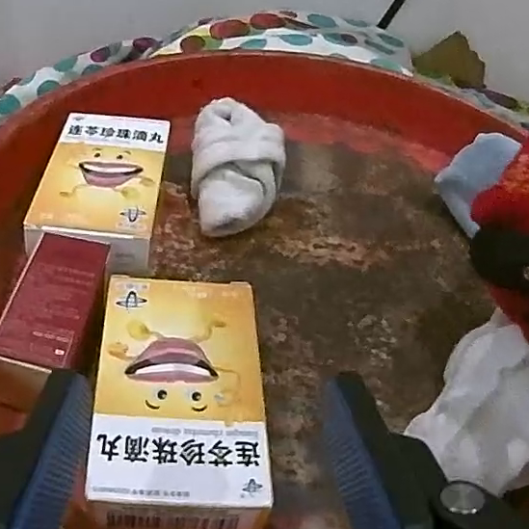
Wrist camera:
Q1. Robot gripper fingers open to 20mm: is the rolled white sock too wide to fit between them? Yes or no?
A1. Yes.

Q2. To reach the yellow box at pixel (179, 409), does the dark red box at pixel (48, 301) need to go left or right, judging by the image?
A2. Right.

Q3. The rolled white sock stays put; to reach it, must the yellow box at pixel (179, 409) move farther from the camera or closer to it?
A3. Farther.

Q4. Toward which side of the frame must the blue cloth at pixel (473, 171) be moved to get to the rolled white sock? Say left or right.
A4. Left.

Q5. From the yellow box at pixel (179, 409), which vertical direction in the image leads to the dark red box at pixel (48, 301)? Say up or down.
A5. Up.

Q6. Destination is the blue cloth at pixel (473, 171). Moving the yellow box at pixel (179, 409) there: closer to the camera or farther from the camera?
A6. Farther.

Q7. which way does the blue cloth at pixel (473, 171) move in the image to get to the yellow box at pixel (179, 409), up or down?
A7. Down.

